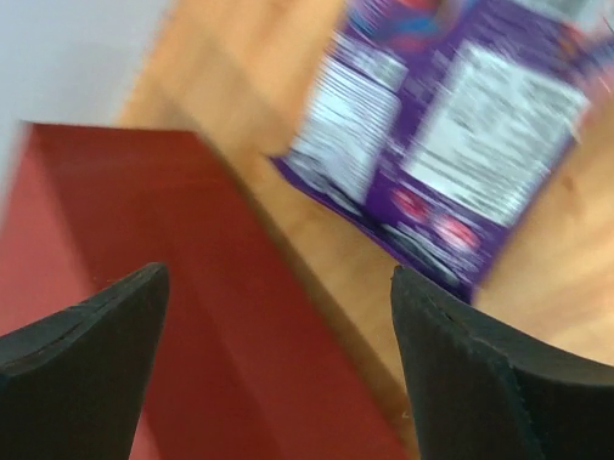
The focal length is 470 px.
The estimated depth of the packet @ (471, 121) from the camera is 7.8 in.
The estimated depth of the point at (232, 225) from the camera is 11.2 in.
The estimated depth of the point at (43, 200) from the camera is 9.2 in.
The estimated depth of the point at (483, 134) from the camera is 7.8 in.
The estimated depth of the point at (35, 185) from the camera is 9.4 in.
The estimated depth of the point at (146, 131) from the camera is 11.9 in.
